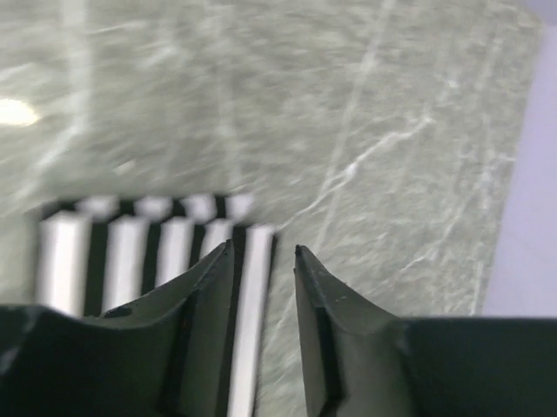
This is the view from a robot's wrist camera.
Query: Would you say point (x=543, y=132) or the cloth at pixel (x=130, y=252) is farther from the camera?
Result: Point (x=543, y=132).
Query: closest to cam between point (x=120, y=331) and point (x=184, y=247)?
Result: Point (x=120, y=331).
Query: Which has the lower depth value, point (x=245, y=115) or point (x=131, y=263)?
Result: Point (x=131, y=263).
